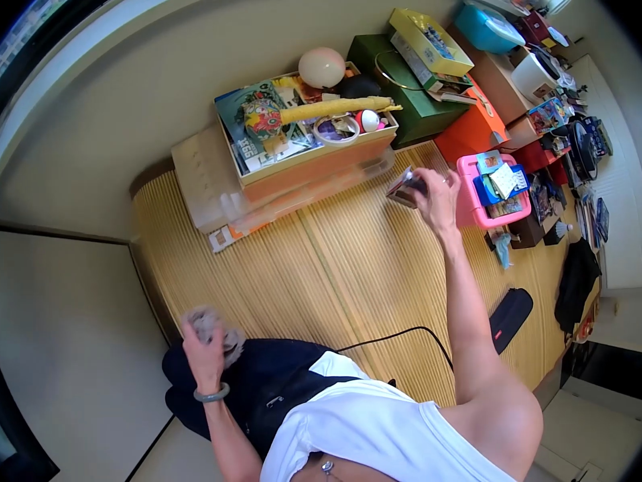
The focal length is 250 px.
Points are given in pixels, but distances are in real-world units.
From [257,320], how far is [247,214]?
262 mm

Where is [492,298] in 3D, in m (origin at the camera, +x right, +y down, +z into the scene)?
(0.561, 0.180, 0.647)

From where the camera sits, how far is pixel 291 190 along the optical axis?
22.83 inches

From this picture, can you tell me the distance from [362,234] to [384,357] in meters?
0.337

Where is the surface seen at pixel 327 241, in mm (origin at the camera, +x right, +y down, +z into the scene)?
(16, 2, 601)

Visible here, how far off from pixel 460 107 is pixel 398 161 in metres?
0.243

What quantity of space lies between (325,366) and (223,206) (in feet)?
1.389

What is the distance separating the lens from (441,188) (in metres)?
0.409

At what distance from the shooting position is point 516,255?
67.1 centimetres

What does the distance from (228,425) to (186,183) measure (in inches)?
21.00

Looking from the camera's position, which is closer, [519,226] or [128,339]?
[519,226]

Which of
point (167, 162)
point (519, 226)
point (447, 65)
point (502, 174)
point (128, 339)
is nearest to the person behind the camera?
point (447, 65)

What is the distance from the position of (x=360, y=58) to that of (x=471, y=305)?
583 millimetres

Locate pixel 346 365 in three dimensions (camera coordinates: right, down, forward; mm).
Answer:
(57, 273, 494)

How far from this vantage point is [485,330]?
0.325 metres

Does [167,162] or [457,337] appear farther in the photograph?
[167,162]

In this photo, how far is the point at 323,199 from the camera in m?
0.609

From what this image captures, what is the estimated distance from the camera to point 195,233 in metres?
0.550

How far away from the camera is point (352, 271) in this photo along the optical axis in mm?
601

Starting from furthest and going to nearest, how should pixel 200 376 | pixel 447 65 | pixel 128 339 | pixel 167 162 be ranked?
pixel 128 339 > pixel 167 162 > pixel 447 65 > pixel 200 376

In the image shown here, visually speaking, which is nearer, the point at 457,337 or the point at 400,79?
the point at 457,337

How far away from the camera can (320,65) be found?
1.333 feet

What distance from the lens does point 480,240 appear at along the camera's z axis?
644 millimetres
